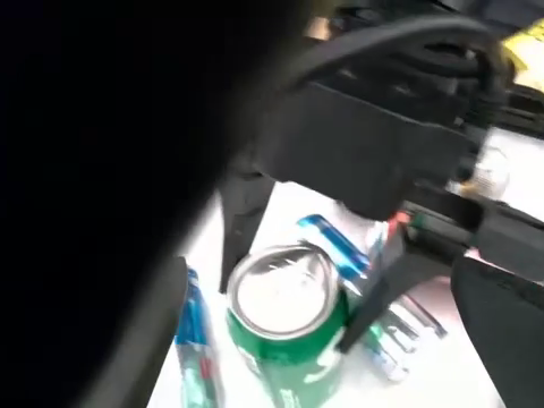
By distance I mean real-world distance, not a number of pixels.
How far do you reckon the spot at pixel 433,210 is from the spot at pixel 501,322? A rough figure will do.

About 8 centimetres.

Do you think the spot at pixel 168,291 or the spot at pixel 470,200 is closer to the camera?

The spot at pixel 168,291.

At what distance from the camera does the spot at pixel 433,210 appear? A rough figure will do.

About 15 centimetres.

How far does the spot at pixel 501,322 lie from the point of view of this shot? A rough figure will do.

About 8 centimetres.

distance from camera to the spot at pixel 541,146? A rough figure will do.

About 41 centimetres.

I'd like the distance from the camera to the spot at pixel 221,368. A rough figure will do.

About 27 centimetres.

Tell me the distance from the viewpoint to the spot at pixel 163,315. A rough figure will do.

About 9 centimetres.

